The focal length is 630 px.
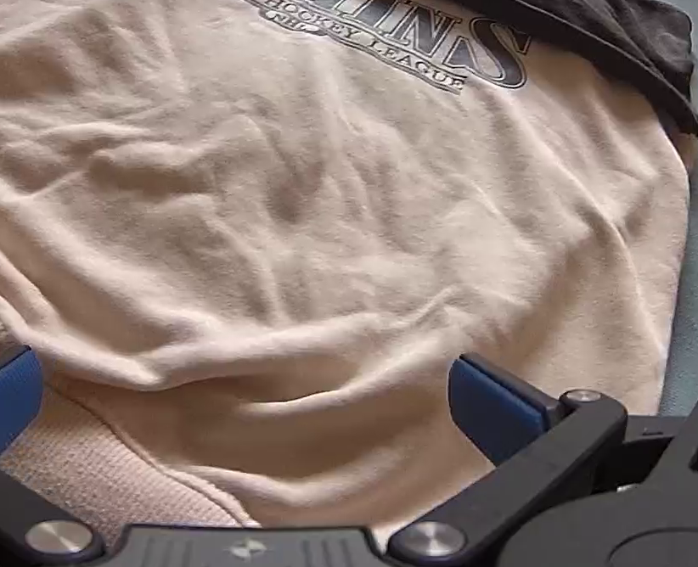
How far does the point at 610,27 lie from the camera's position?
34.5 centimetres

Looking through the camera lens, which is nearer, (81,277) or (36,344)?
(36,344)

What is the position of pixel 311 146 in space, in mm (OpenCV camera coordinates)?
(-14, -54, 246)

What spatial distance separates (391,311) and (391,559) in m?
0.160

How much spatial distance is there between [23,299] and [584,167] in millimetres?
251

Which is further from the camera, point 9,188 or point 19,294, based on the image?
point 9,188

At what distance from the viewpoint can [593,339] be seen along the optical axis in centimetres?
23.4

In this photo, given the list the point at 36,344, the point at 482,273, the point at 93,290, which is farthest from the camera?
the point at 482,273

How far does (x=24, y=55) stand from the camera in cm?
22.9

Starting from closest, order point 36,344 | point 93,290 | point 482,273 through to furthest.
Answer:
point 36,344 → point 93,290 → point 482,273

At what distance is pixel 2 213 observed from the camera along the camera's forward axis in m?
0.195

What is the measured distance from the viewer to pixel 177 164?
223mm

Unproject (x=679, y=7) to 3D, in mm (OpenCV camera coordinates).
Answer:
(303, -228, 466)

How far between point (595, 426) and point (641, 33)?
1.221 feet

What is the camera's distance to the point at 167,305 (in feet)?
0.647

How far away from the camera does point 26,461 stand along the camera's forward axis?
0.512ft

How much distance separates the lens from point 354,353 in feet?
0.669

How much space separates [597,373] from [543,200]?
76mm

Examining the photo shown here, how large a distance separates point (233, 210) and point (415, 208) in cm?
7.3

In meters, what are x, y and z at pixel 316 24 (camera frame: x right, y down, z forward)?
(-0.014, -0.129, 0.299)

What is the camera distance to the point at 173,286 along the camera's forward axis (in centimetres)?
20.4

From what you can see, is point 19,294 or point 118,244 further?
point 118,244
